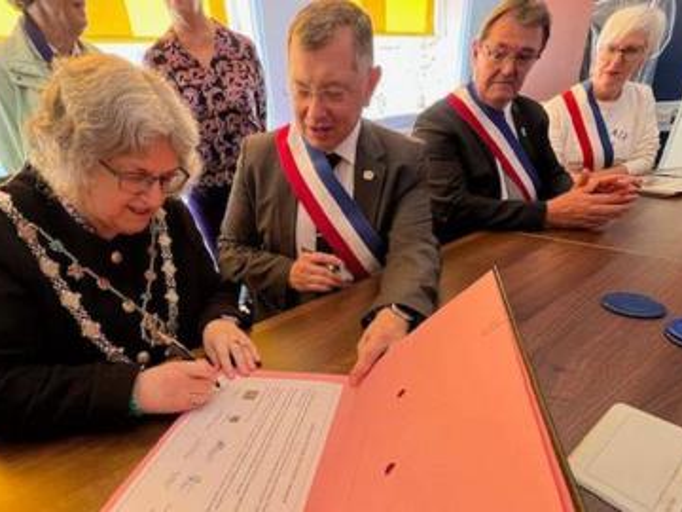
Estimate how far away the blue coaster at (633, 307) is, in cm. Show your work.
Endpoints: (600, 300), (667, 311)
Real size ≈ 12.0 cm
Apparent size = √((667 - 600)² + (311 - 300)²) = 68 px
Focal length ≈ 440 px
Depth = focal length × real size / apparent size = 440 × 12.0 / 68 = 77.6 cm
